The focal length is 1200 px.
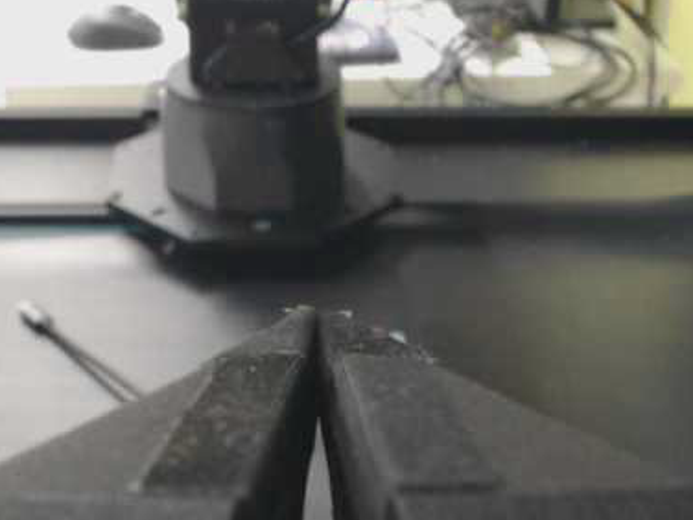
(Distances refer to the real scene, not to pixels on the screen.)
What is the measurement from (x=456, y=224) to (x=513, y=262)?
5.8cm

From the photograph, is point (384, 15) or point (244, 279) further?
point (384, 15)

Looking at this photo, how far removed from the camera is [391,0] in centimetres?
124.4

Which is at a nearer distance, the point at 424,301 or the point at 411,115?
the point at 424,301

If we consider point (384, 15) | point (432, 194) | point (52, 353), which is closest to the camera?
point (52, 353)

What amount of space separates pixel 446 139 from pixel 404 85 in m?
0.159

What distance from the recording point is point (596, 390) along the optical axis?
2.027 ft

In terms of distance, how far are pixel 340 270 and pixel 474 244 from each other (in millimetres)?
92

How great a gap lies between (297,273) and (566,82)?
0.445m

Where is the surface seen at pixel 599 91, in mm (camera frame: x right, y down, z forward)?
(220, -146, 1055)

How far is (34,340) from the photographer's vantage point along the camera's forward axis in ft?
2.099

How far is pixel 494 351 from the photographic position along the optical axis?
0.646m

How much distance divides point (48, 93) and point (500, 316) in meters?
0.528

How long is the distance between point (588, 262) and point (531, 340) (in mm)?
101

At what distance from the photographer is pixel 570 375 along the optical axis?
0.629 meters

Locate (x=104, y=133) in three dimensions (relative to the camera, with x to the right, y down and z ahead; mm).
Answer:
(-178, -93, 880)

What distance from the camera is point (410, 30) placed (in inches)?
45.78

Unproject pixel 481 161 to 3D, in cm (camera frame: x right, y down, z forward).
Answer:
(9.7, -7.1, 86.5)

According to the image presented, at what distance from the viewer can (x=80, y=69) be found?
3.536 feet

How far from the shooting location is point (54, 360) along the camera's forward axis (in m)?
0.624

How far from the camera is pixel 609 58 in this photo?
3.637 ft

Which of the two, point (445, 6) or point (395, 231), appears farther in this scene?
point (445, 6)

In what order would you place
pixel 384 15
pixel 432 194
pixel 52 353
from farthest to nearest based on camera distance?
pixel 384 15 → pixel 432 194 → pixel 52 353
